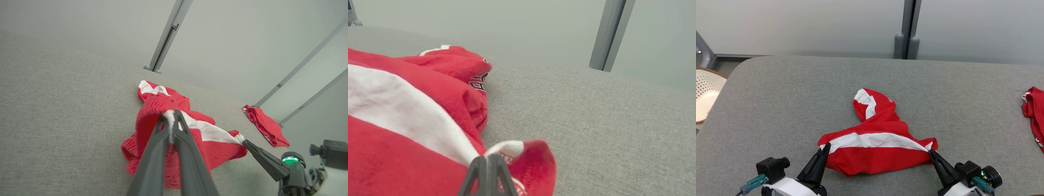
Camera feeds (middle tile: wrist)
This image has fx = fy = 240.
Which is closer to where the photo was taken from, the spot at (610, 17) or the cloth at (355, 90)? cloth at (355, 90)
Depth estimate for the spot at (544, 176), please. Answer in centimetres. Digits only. 13.1
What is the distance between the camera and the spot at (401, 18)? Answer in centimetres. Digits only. 91.5
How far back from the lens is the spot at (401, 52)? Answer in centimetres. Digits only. 36.4
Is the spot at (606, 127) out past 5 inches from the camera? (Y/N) Y
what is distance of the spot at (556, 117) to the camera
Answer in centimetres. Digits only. 23.9
